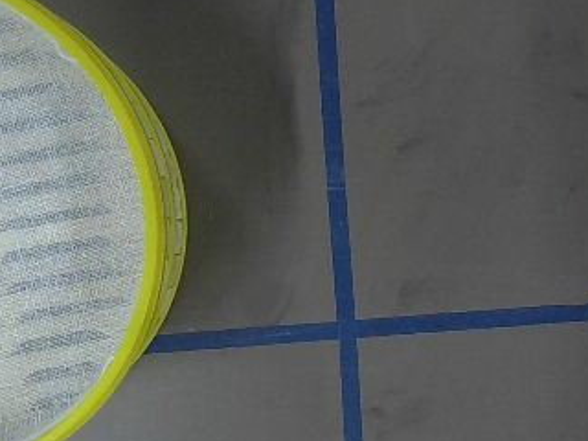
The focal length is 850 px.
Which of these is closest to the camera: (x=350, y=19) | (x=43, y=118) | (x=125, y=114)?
(x=125, y=114)

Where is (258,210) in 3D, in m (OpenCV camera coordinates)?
(-0.019, -0.005, 0.457)

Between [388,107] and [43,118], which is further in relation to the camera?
[388,107]

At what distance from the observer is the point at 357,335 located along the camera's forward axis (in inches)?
18.14

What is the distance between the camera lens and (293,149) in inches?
18.00

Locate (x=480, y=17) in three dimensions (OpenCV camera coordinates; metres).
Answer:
(0.096, -0.105, 0.459)

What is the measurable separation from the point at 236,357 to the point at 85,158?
151 mm

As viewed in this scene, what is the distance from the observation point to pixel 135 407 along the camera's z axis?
0.458 meters

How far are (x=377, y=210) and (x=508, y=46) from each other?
108 mm

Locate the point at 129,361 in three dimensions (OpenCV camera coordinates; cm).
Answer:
(-6.7, 5.7, 34.0)

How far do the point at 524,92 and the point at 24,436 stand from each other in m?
0.305

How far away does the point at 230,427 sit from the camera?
18.10 inches

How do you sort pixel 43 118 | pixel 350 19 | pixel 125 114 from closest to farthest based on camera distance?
pixel 125 114 < pixel 43 118 < pixel 350 19

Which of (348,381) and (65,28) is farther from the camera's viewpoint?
(348,381)

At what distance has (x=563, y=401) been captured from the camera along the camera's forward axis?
0.465m

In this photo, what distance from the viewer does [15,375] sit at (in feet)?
1.203

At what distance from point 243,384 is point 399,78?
184mm

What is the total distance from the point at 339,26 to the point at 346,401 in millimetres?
200

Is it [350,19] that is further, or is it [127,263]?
[350,19]

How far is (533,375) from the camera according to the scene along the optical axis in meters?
0.464

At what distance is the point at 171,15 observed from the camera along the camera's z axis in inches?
17.85

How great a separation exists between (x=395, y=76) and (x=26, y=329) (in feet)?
0.754

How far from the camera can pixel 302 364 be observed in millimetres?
460
